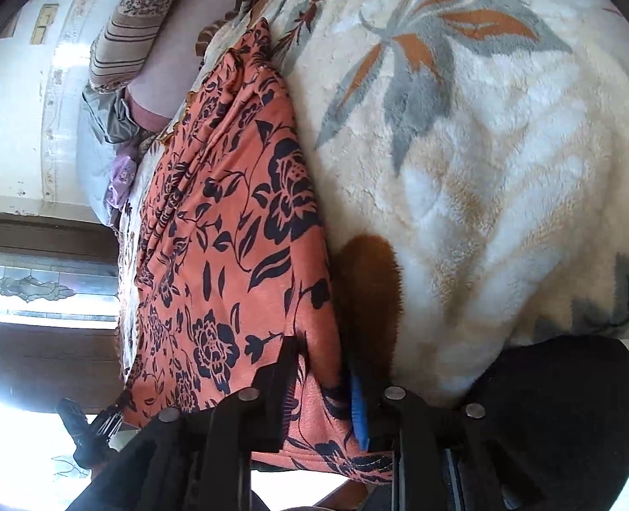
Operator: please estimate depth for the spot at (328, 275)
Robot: 11.9 centimeters.
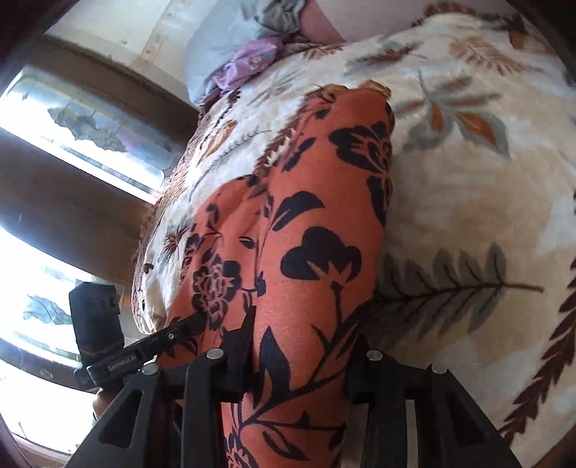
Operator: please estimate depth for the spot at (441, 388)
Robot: 5.3 centimeters.
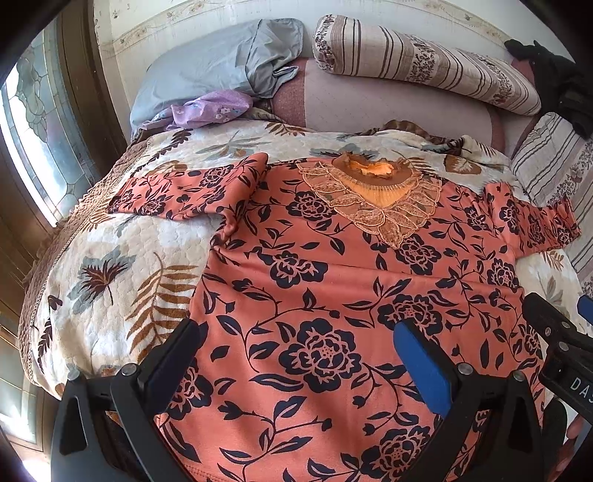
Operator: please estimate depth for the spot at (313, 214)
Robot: 33.4 centimeters.
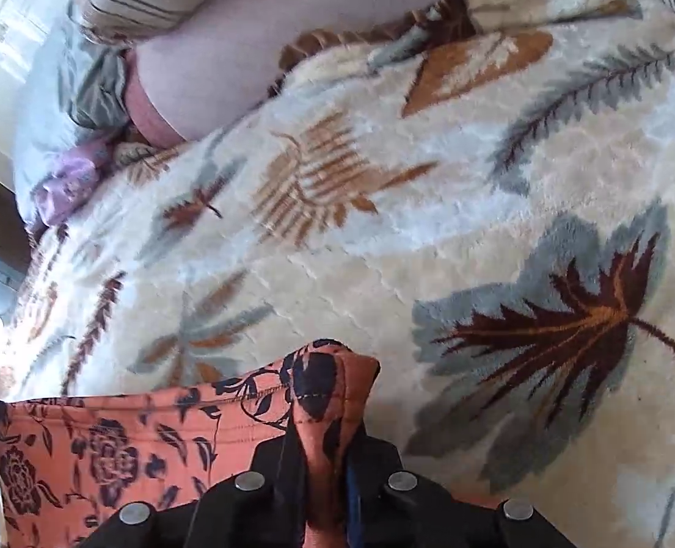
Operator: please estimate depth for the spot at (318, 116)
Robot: 35.1 centimeters.
